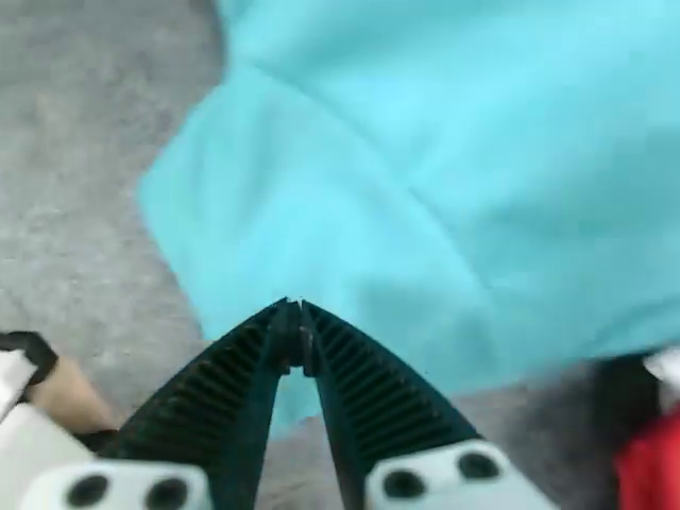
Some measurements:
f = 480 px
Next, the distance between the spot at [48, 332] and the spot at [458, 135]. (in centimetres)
Approx. 15.3cm.
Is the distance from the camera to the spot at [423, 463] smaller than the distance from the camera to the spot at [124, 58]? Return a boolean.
True
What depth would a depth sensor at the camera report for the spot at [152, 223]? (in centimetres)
Approx. 15.3cm.
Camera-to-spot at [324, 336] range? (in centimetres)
Approx. 11.7cm.
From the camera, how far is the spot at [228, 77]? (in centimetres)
Approx. 13.4cm.
